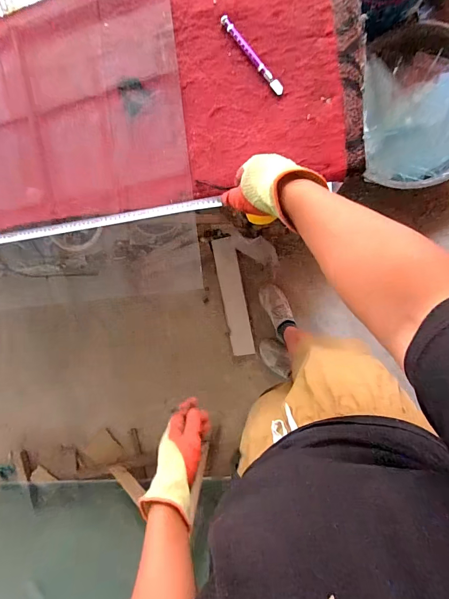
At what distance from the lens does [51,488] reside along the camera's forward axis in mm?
1679

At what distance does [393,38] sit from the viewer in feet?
3.58

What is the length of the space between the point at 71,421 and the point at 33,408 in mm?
225

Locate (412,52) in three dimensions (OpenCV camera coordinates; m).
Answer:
(0.667, -0.878, 1.115)

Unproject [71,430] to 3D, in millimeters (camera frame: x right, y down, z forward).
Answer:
(-820, 705, 1688)

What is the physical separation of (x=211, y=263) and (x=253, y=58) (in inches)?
37.24

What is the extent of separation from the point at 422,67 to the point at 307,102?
3.165 ft

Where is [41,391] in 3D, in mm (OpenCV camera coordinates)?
(-999, 505, 1719)

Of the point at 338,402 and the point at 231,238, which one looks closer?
the point at 338,402

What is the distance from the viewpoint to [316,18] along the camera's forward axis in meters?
0.53

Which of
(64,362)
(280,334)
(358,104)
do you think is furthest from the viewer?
(64,362)

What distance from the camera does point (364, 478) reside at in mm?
293

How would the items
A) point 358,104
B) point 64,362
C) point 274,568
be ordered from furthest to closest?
point 64,362 → point 358,104 → point 274,568

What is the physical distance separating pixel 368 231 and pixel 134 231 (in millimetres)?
1266

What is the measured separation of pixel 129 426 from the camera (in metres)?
1.62

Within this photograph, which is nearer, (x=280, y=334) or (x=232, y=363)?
(x=280, y=334)

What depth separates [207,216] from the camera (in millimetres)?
1351

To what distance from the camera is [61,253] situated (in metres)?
1.44

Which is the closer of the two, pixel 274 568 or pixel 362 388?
pixel 274 568

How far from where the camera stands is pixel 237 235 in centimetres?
135.4

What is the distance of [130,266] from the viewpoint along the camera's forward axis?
4.993 ft

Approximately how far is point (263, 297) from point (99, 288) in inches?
35.21

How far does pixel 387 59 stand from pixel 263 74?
914 millimetres
